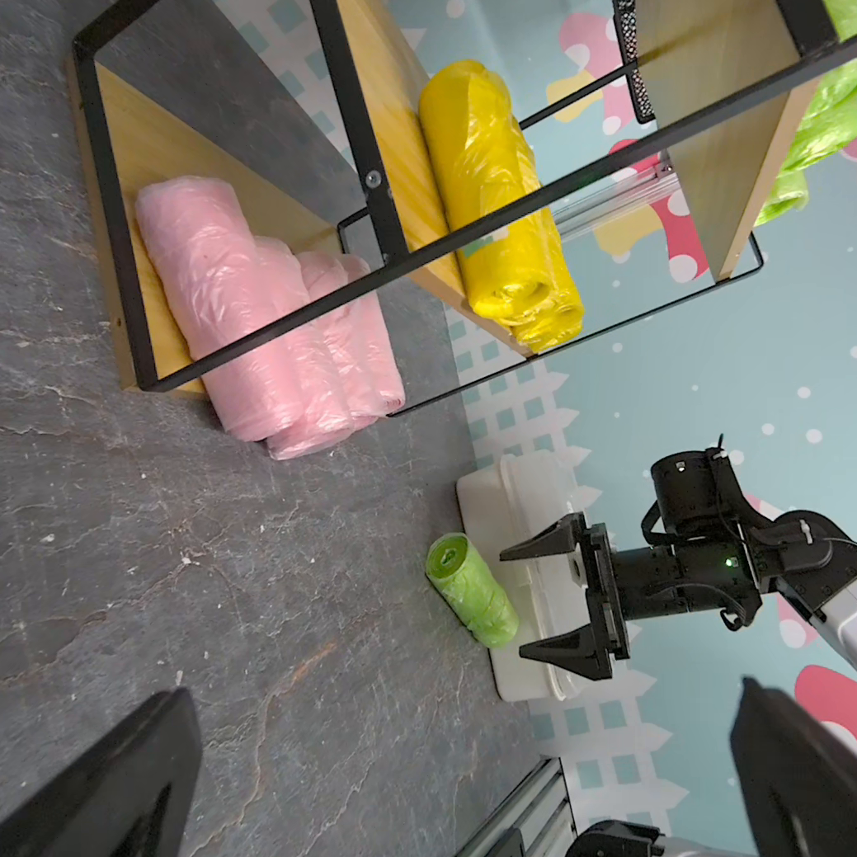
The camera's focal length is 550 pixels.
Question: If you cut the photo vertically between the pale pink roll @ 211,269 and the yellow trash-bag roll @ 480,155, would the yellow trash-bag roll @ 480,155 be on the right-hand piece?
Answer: Yes.

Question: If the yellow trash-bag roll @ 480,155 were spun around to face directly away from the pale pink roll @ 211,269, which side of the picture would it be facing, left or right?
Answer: Right.

